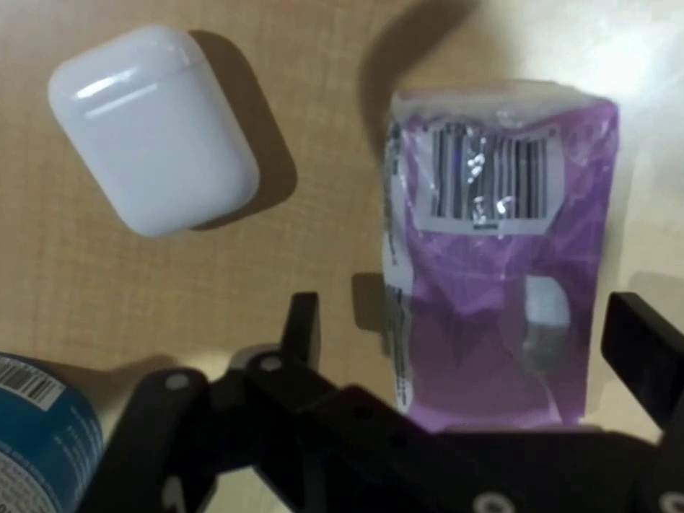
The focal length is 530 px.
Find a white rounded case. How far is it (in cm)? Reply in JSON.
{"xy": [154, 133], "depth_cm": 14.4}
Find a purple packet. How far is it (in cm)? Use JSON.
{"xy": [479, 260], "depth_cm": 15.3}
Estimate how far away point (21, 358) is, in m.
0.187
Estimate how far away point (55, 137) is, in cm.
16.5
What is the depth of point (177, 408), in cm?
9.8
